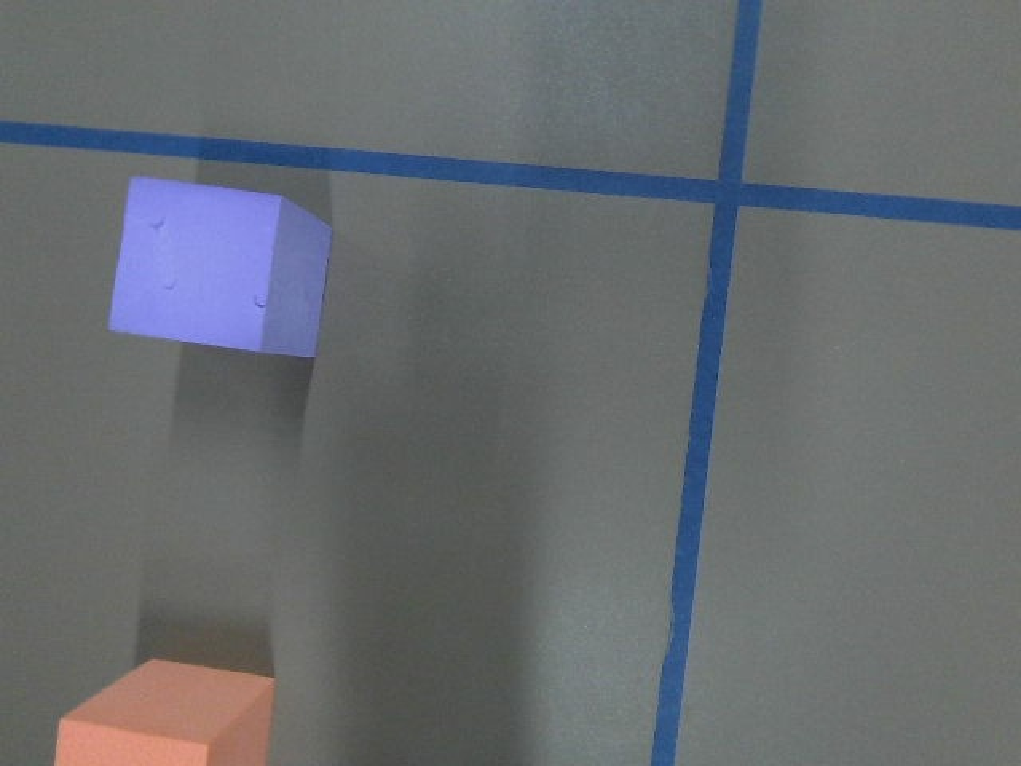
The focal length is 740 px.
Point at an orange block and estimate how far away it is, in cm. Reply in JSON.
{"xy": [160, 718], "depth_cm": 28.3}
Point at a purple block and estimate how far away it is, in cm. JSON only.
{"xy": [214, 264], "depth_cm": 27.6}
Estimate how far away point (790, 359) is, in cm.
32.2
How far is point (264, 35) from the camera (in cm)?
34.0
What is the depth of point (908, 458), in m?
0.319
